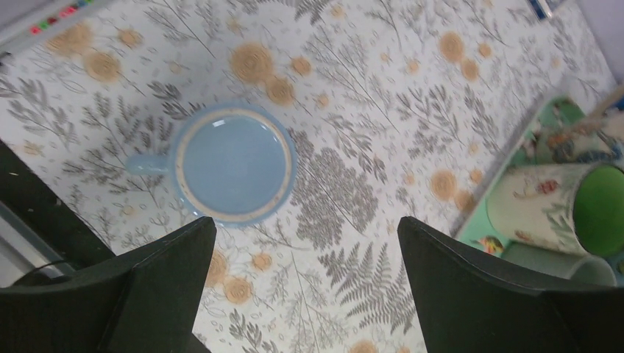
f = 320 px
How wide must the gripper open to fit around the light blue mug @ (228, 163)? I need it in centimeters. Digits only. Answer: 9.8
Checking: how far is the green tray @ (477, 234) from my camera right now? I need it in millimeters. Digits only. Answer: 424
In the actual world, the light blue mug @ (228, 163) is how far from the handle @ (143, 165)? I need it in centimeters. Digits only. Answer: 6.6
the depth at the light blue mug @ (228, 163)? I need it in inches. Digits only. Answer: 10.0
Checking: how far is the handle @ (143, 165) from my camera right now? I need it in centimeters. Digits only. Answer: 24.8
